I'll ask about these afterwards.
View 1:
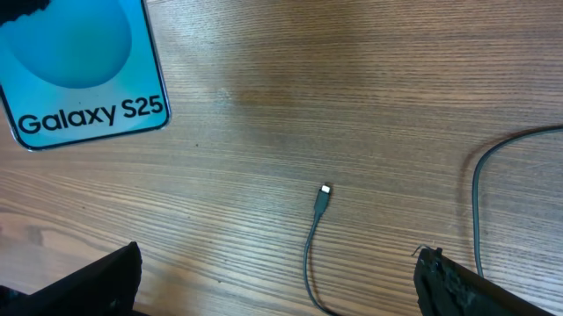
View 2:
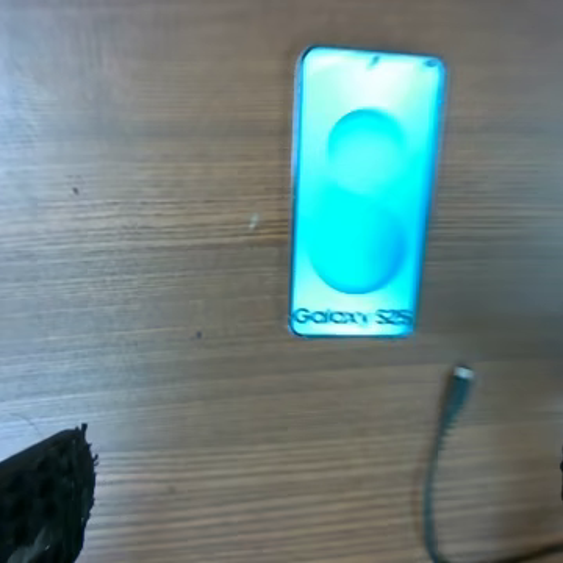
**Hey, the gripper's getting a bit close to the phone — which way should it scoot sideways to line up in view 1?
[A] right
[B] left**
B

